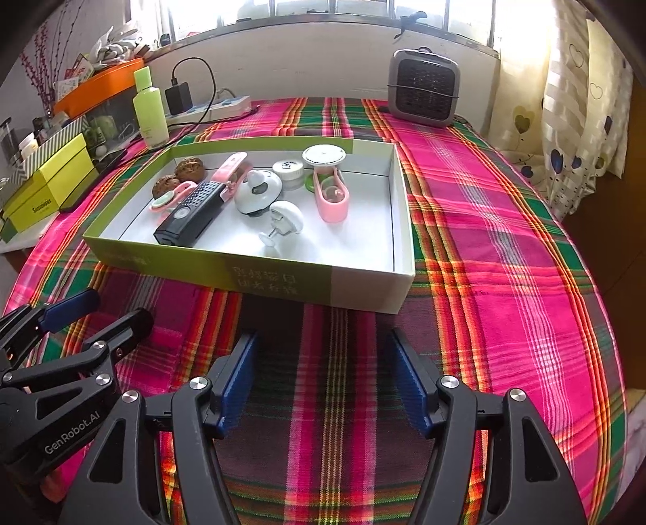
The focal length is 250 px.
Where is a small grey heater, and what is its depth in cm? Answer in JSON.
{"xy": [422, 79], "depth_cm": 28.0}
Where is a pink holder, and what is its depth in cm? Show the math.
Pixel: (330, 194)
Edge pixels: (315, 195), (349, 193)
Size in pixels = sqrt((349 - 315)**2 + (195 - 193)**2) = 34 px
Real size ~ 2.4 cm
Depth = focal length * real size / size in pixels = 250 * 2.4 / 34 = 17.6 cm
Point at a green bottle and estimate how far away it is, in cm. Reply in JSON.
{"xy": [149, 108], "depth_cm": 26.6}
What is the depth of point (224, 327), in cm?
12.9
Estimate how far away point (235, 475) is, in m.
0.080
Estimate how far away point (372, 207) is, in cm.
18.7
